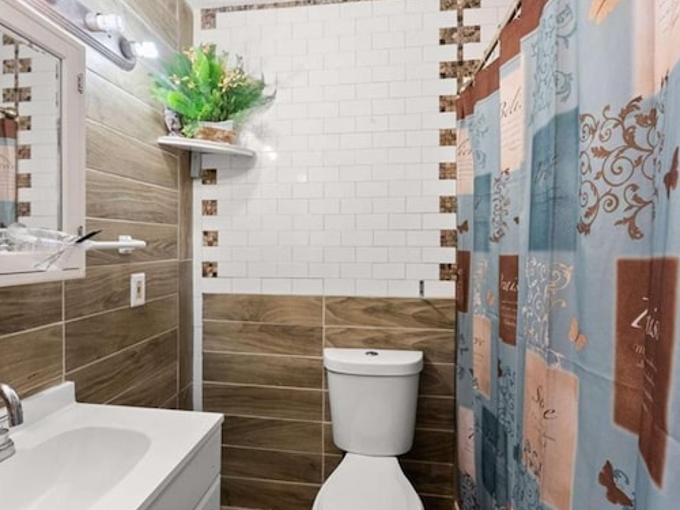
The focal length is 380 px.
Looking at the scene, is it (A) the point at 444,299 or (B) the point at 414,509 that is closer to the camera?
(B) the point at 414,509

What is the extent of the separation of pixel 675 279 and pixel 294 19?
1.84 m

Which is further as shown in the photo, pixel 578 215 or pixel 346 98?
pixel 346 98

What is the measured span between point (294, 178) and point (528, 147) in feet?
3.65

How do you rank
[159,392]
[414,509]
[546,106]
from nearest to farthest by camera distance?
[546,106], [414,509], [159,392]

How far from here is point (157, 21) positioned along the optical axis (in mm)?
1528

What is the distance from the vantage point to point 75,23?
100 cm

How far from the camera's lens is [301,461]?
1.85 metres

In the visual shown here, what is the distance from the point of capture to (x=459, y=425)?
1671 mm

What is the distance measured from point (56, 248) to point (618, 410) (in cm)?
119

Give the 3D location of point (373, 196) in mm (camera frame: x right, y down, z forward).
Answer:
(152, -275, 1778)

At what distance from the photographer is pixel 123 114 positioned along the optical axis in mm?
1323

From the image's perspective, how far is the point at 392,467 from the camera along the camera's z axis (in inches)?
59.8

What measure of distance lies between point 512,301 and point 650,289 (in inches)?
21.6

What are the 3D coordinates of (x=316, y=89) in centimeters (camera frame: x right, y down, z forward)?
(-12, -78, 178)

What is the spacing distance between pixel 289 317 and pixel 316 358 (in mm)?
230

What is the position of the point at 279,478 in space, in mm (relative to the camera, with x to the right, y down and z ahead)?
(-294, 1064, 1859)

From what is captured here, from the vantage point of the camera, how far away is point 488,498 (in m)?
1.33

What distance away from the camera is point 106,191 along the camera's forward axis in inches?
49.0

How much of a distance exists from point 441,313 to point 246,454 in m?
1.16

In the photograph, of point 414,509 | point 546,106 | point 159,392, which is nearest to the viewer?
point 546,106

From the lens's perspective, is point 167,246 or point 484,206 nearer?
point 484,206

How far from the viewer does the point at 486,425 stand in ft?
4.38
